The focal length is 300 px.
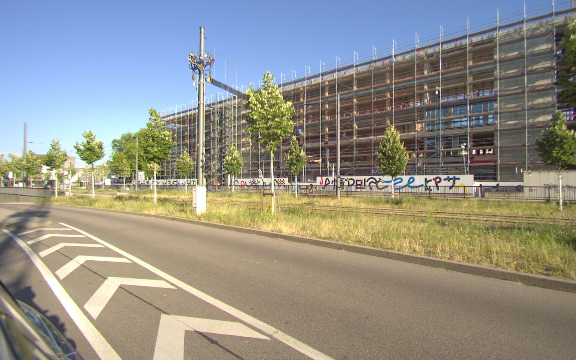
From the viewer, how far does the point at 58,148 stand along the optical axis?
3129 cm

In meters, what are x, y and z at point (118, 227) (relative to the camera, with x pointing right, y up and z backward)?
(-5.68, -1.63, -10.31)

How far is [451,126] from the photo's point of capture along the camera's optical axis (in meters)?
39.9

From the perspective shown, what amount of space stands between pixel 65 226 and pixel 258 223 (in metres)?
7.38

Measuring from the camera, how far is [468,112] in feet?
126

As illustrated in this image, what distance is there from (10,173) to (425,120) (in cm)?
6014

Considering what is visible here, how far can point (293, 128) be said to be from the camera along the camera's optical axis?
514 inches

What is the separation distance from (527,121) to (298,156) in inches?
1087

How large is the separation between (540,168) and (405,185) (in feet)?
48.4

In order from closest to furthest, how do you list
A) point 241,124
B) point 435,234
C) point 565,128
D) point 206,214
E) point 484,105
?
point 435,234 < point 206,214 < point 565,128 < point 484,105 < point 241,124

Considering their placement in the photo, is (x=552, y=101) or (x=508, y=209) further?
(x=552, y=101)

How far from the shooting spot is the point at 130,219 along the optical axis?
13286 mm

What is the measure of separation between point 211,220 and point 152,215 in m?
4.04

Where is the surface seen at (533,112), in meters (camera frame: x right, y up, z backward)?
(29.02, 7.48, -34.69)

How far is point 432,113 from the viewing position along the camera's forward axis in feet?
136

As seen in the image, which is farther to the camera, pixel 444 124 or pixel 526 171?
pixel 444 124

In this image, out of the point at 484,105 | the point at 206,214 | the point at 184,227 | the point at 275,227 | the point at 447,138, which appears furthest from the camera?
the point at 447,138

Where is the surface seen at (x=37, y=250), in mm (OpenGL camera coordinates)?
(-5622, -1598, -6830)

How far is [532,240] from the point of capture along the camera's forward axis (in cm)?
665

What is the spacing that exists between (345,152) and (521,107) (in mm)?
28773

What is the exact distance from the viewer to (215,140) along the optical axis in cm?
6583

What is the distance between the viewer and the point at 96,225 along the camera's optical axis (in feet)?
37.3

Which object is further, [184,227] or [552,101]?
[552,101]
